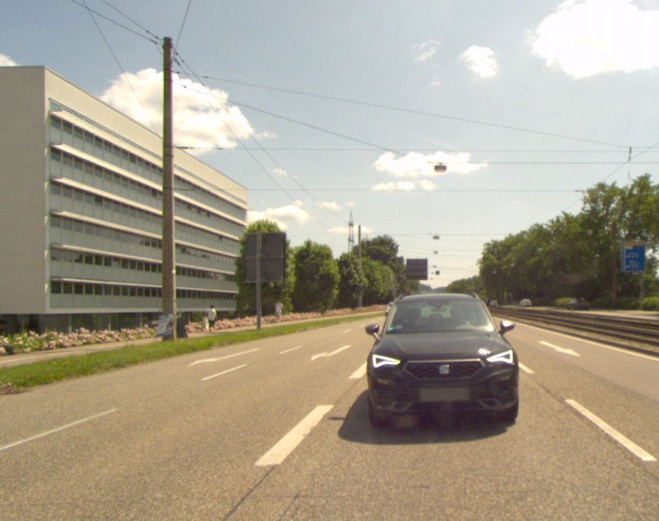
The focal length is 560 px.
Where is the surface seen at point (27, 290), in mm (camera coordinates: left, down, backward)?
(29003, 3365, -62484)

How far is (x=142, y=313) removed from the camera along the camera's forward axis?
79.9 m

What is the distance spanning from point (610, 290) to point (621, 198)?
40.0ft

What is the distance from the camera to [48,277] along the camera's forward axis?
2455 inches

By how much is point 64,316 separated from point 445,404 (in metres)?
66.4

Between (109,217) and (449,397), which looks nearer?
(449,397)

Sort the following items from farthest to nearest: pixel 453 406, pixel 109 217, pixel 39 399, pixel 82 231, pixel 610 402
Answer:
pixel 109 217
pixel 82 231
pixel 39 399
pixel 610 402
pixel 453 406

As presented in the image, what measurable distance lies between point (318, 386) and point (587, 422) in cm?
565

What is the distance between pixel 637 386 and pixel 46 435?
928 cm

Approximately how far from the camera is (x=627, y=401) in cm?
789

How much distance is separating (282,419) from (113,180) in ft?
233

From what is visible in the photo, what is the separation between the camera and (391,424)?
598 centimetres

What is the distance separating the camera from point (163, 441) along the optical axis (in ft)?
24.1

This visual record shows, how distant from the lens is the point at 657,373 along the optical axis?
1053 centimetres

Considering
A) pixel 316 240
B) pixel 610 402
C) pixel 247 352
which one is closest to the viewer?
pixel 610 402

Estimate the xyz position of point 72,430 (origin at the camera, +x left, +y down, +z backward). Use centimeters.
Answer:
(347, 243, -851)

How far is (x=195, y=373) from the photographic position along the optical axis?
48.3 ft

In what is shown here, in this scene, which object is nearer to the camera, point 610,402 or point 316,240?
point 610,402

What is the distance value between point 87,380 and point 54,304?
5316 centimetres

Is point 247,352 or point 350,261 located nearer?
point 247,352

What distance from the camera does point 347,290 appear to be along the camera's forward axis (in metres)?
68.9

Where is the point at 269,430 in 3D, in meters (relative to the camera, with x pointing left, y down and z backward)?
(0.70, 2.25, -7.49)

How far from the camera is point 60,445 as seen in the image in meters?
7.59
